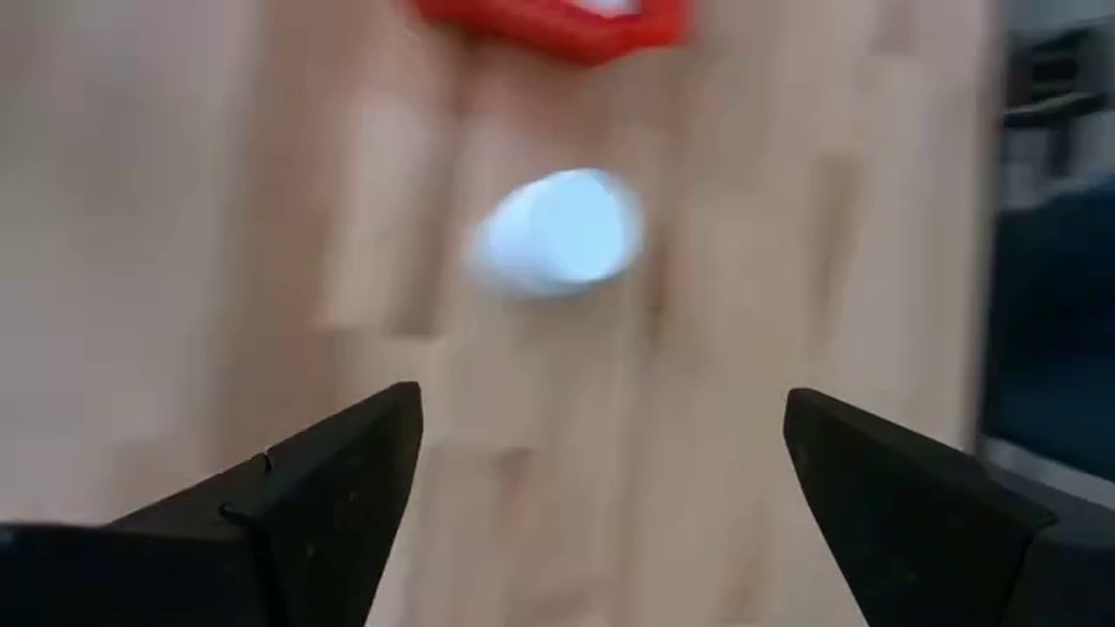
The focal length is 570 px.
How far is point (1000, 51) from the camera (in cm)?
35.3
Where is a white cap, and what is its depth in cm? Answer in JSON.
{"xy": [560, 237], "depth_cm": 17.2}
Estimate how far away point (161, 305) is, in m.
0.194
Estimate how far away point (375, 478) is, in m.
0.083
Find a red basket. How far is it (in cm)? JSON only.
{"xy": [582, 35], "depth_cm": 22.1}
